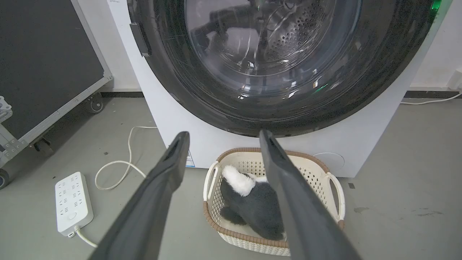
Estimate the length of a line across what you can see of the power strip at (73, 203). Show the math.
Actual size ≈ 11.3 cm
Edges: (56, 208), (90, 200)
Size in pixels = √((90 - 56)² + (208 - 200)²) = 35 px
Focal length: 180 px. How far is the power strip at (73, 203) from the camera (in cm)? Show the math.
Distance = focal length · actual size / size in pixels = 180 · 11.3 / 35 = 58.1 cm
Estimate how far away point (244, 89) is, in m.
0.418
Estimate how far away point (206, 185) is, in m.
0.413
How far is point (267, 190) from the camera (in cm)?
43.5
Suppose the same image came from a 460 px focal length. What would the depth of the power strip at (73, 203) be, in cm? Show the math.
Distance = focal length · actual size / size in pixels = 460 · 11.3 / 35 = 148.5 cm
